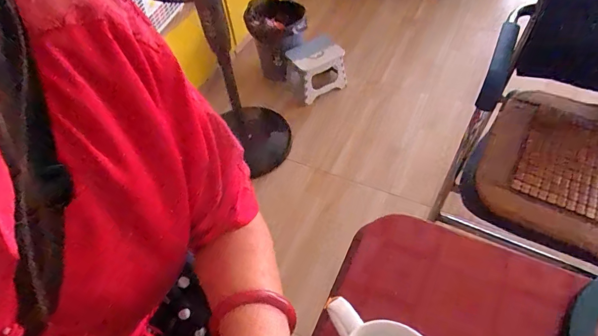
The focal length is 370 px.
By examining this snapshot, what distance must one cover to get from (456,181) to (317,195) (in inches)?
26.62

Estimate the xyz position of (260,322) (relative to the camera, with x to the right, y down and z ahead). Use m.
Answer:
(-0.032, 0.125, 0.302)

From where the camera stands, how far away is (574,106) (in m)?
0.925

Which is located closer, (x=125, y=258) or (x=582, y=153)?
(x=125, y=258)

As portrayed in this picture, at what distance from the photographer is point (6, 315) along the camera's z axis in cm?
21.3

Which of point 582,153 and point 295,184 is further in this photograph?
point 295,184

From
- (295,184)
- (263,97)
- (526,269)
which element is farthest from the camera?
(263,97)

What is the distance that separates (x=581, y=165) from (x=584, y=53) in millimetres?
270

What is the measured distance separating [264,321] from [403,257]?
268 mm

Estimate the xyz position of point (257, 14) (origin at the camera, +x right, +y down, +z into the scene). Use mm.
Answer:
(-178, -652, 1585)

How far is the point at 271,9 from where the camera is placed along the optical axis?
60.41 inches

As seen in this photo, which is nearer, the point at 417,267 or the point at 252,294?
the point at 252,294

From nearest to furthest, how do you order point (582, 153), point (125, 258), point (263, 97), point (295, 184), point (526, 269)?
point (125, 258)
point (526, 269)
point (582, 153)
point (295, 184)
point (263, 97)

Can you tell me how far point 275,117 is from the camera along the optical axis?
1.588 m

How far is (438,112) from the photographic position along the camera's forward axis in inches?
65.12

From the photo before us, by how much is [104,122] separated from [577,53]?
40.65 inches

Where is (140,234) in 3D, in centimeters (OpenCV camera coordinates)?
(-12.0, 5.0, 28.1)

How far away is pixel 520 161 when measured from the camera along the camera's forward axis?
0.846m

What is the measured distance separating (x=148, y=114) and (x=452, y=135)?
1.505 metres

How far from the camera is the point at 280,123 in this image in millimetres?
1574

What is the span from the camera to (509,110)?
0.938 metres

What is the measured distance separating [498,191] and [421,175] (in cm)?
59.1

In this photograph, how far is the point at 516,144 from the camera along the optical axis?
2.883ft
